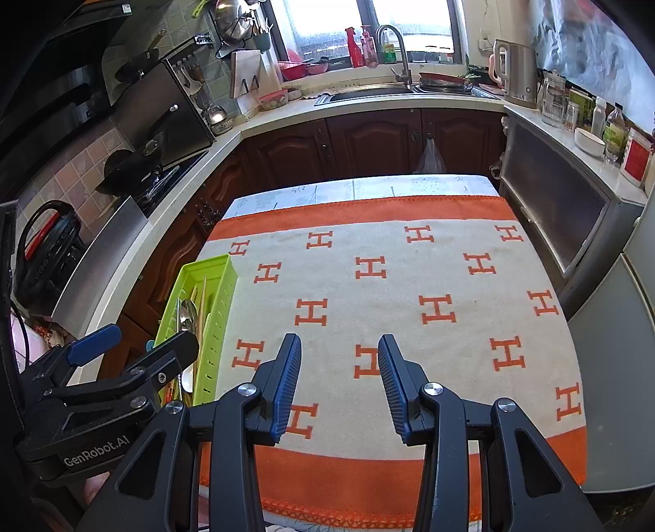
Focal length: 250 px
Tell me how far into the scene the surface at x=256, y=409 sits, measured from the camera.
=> 7.3 centimeters
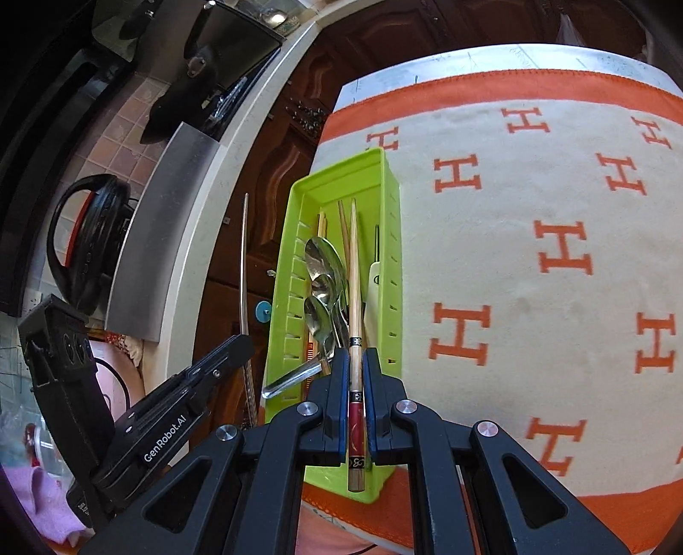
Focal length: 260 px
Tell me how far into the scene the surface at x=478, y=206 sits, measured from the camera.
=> 20.1 centimeters
